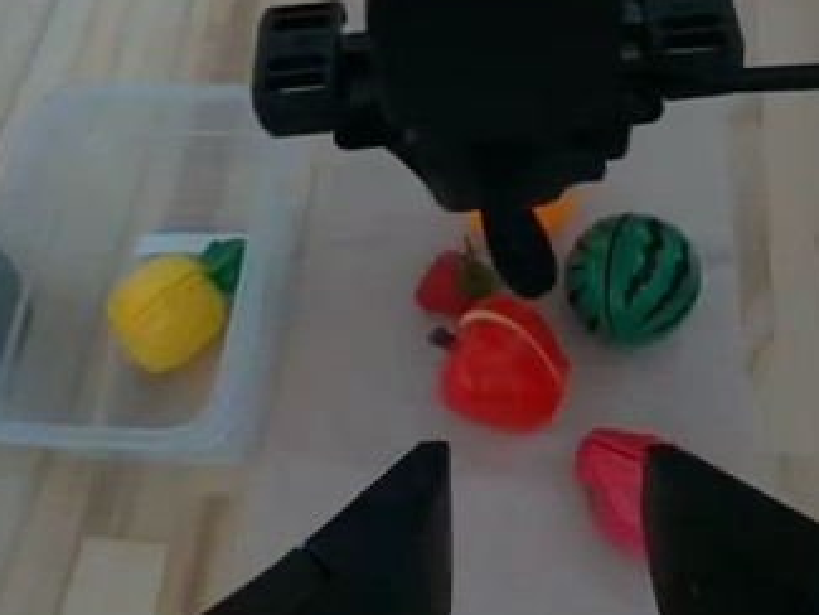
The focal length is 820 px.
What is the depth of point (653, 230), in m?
0.37
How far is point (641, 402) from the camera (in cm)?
39.7
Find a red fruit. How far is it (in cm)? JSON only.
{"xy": [502, 379], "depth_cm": 36.0}
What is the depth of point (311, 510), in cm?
38.2
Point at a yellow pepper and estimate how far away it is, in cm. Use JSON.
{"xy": [165, 303], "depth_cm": 37.7}
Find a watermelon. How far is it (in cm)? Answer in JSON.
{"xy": [631, 263], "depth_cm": 36.1}
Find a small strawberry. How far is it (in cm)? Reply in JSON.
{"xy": [457, 286], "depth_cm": 39.8}
